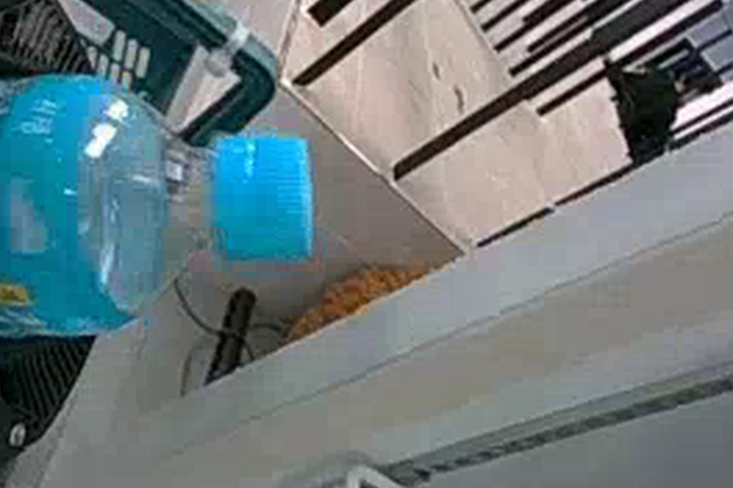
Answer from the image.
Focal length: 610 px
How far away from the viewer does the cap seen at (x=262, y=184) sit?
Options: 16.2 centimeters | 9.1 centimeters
16.2 centimeters
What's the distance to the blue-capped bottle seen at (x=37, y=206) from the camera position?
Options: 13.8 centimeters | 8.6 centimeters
13.8 centimeters
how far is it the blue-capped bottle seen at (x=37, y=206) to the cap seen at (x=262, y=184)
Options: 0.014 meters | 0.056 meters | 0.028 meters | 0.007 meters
0.056 meters
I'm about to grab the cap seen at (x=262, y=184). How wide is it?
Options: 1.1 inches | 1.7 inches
1.1 inches
